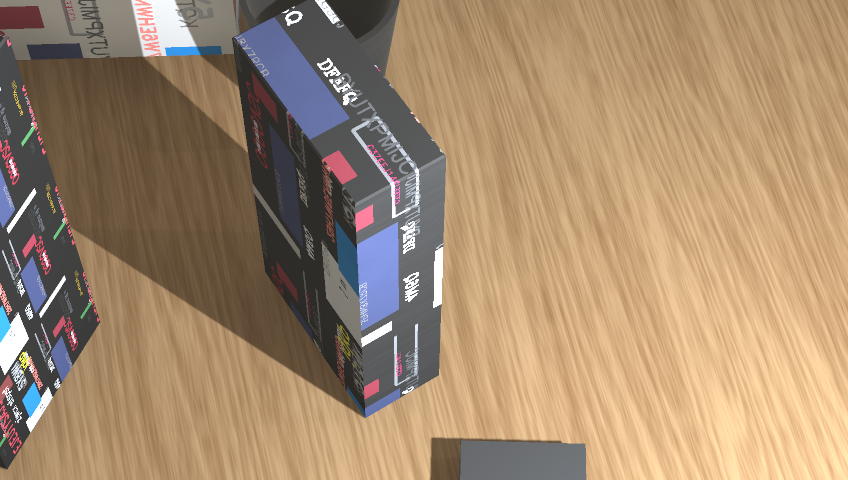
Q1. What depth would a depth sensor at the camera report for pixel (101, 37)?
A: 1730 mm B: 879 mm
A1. B

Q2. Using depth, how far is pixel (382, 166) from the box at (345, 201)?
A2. 18 mm

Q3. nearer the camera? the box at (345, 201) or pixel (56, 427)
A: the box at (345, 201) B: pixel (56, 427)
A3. A

